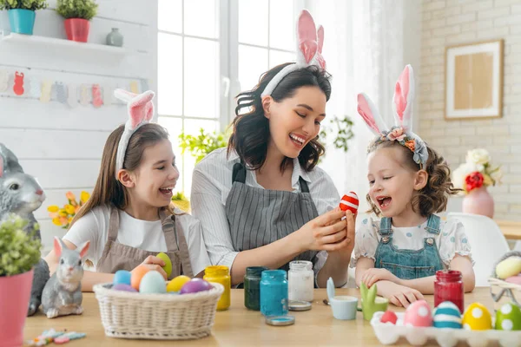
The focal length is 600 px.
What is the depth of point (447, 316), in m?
1.243
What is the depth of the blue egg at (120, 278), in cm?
132.3
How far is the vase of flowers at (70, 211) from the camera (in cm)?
315.2
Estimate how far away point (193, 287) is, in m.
1.274
